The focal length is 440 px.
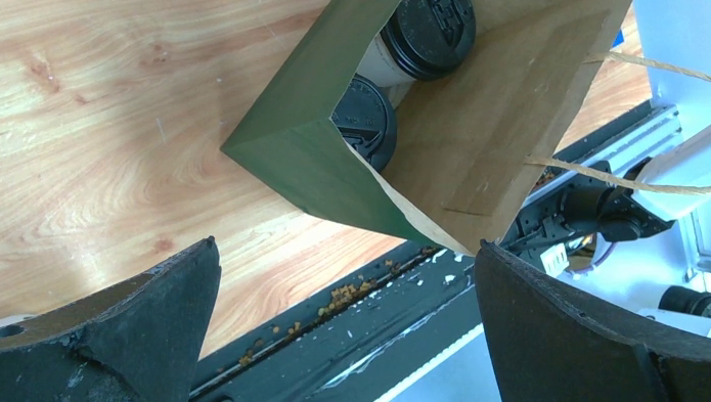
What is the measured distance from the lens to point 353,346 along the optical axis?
49.7cm

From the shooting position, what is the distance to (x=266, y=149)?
30.0cm

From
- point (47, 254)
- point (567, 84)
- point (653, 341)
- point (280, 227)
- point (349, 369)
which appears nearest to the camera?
point (653, 341)

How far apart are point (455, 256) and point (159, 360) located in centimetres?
48.8

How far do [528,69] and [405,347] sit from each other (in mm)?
355

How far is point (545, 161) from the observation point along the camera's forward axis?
0.761ft

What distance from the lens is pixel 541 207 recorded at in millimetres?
611

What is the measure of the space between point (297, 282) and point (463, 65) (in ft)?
0.88

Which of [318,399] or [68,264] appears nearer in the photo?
[68,264]

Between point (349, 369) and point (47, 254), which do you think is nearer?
point (47, 254)

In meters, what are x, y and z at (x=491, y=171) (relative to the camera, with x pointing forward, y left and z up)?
(0.260, -0.080, 0.017)

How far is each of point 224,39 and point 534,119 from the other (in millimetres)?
295

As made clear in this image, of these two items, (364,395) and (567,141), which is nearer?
(364,395)

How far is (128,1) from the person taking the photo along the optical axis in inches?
14.79

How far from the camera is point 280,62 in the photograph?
44.0 cm

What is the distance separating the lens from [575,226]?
615 millimetres

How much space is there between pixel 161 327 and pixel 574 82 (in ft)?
0.81

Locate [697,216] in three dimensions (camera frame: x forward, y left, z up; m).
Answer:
(0.785, -0.608, -0.027)

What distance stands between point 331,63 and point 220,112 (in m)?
0.22

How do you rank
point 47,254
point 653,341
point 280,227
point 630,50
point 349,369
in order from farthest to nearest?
1. point 630,50
2. point 349,369
3. point 280,227
4. point 47,254
5. point 653,341

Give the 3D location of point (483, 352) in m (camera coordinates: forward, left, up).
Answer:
(0.585, -0.168, -0.200)

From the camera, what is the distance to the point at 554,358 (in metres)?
0.09

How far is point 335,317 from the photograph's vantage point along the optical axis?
0.48 meters
